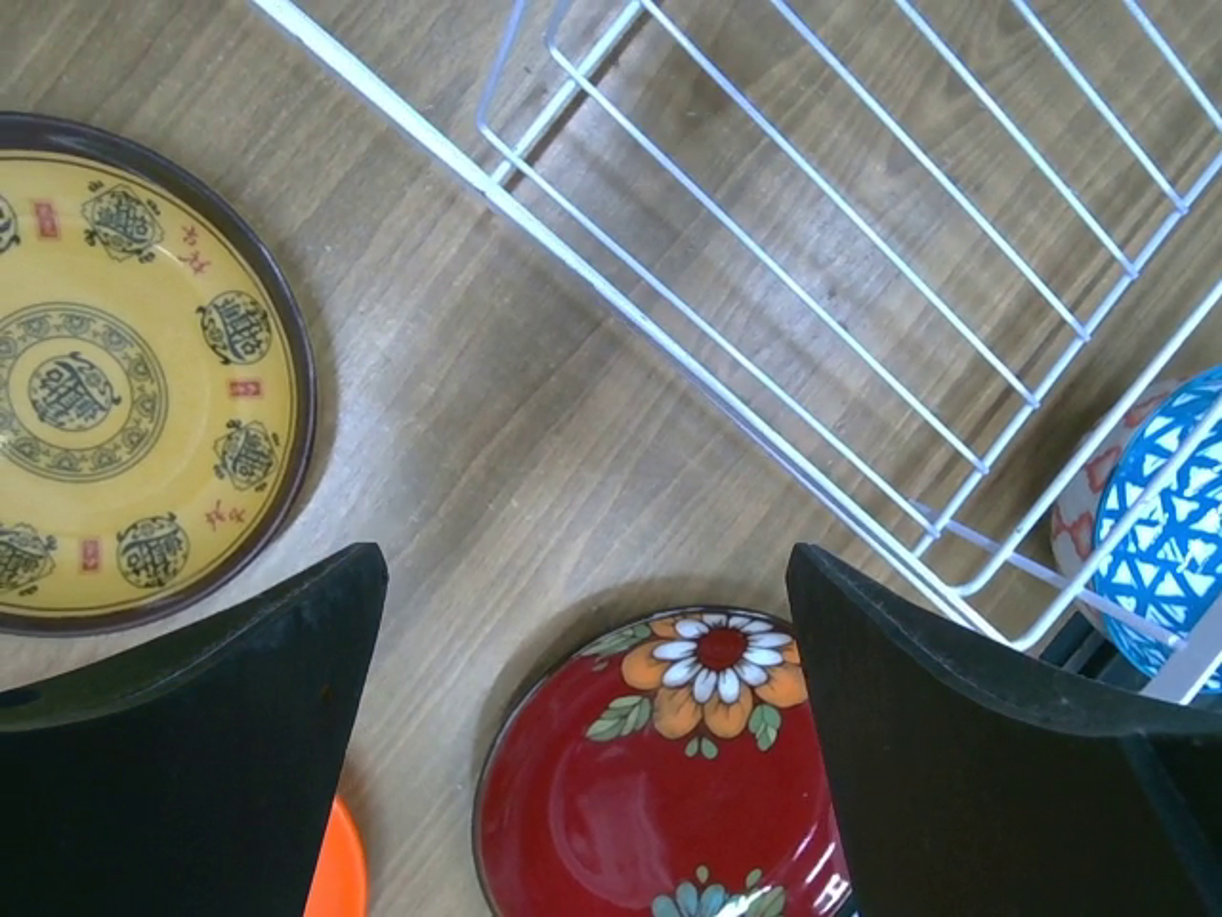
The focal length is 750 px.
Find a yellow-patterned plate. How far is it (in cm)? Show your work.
Pixel: (159, 367)
Opposite edges: (157, 155), (157, 614)
Span in pixels = 614 − 155 = 459 px
Physical span ≈ 13.8 cm
Distance = focal length × physical span ÷ span in pixels = 750 × 13.8 ÷ 459 = 22.5 cm
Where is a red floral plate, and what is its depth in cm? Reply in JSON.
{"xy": [655, 784], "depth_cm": 28.4}
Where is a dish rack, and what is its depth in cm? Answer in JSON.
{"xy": [592, 109], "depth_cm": 24.7}
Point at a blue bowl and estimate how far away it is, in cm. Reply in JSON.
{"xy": [1159, 574], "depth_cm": 24.0}
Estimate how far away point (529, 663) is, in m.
0.27
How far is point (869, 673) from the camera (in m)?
0.10
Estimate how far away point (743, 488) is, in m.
0.28
